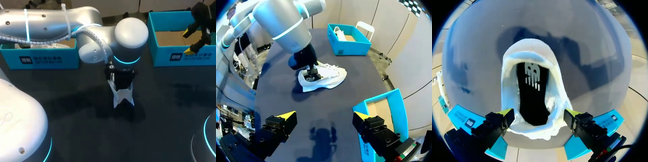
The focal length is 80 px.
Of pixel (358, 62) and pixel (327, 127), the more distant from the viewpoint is pixel (358, 62).
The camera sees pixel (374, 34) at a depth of 149 centimeters.
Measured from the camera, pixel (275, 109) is 38 centimeters away.
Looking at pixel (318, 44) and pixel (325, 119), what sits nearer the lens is pixel (325, 119).
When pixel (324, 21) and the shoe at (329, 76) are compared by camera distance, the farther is pixel (324, 21).
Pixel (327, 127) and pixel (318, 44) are 66 centimeters apart.
